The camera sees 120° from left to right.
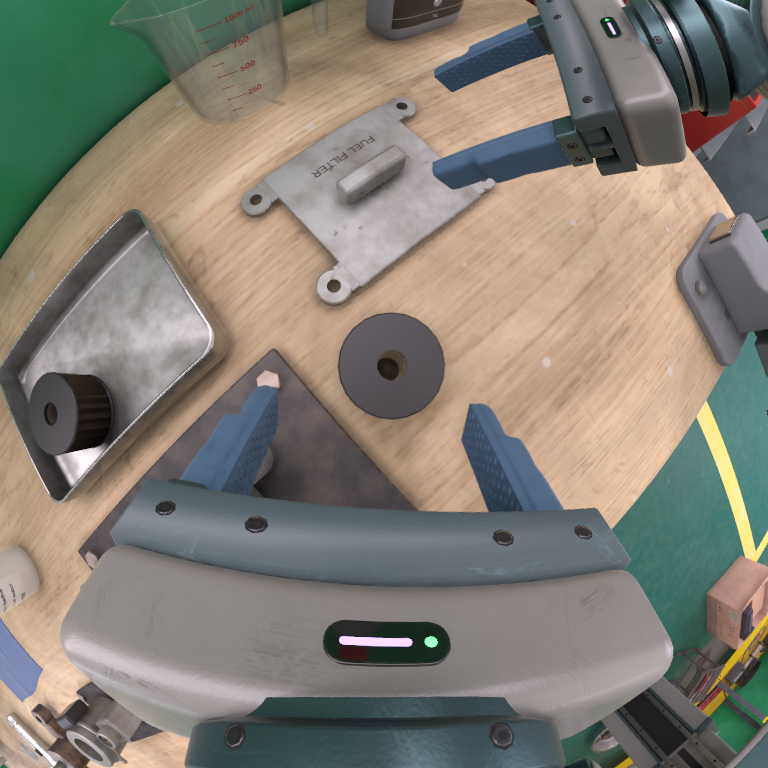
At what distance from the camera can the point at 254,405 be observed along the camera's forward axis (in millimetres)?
137

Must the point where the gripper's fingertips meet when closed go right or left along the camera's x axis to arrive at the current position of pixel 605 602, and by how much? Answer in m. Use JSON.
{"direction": "right", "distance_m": 0.046}

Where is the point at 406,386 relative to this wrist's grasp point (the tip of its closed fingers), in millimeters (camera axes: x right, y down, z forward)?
(18, -12, 52)

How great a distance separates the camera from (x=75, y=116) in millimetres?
203

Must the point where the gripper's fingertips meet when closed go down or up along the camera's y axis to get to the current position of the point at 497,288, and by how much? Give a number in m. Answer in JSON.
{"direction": "up", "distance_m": 0.089}

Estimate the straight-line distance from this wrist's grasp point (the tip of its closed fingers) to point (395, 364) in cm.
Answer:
10.6

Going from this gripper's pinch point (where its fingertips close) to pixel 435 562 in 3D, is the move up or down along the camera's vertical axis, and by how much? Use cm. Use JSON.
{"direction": "down", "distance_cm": 1.9}

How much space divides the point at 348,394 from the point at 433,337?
2.39 inches

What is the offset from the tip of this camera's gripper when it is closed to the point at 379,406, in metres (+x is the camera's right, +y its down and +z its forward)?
(0.002, -0.001, 0.050)

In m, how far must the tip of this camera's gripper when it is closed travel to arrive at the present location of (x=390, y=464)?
0.110

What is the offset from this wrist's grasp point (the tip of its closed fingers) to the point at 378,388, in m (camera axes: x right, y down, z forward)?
(0.002, -0.011, 0.051)

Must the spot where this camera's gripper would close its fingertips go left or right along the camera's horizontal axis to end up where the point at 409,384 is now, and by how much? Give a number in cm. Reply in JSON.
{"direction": "right", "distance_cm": 2.0}

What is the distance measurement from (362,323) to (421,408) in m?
0.061

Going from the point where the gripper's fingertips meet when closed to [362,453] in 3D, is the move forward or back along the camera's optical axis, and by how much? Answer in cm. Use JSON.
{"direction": "forward", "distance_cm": 8.7}

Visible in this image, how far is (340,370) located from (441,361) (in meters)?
0.060

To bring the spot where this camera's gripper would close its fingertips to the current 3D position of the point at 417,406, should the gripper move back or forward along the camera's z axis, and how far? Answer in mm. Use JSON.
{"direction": "forward", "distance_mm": 52}

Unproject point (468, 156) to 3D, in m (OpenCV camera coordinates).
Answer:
(0.043, -0.117, 0.159)

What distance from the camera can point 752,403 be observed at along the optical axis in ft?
4.134

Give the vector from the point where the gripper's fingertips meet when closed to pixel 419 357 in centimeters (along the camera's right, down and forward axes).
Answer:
(2.6, -2.9, 5.2)

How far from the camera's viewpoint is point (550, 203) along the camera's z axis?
0.904 ft
